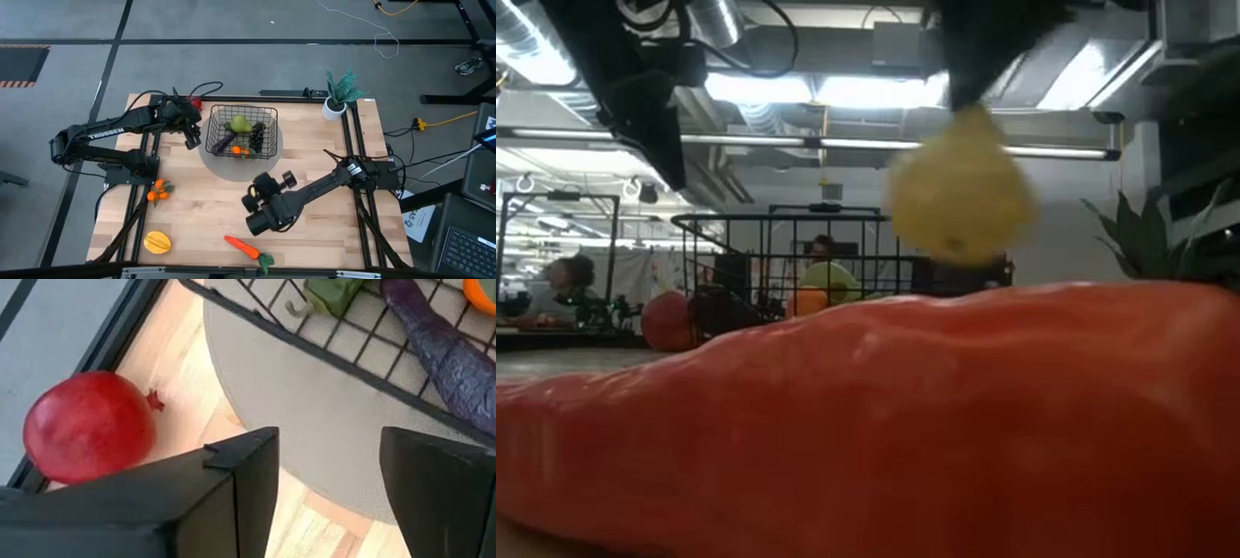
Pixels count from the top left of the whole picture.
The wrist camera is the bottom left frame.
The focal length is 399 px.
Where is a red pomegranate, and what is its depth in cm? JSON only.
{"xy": [90, 426], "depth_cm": 24.9}
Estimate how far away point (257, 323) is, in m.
0.184
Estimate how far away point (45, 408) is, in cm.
25.1
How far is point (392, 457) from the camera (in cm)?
10.0
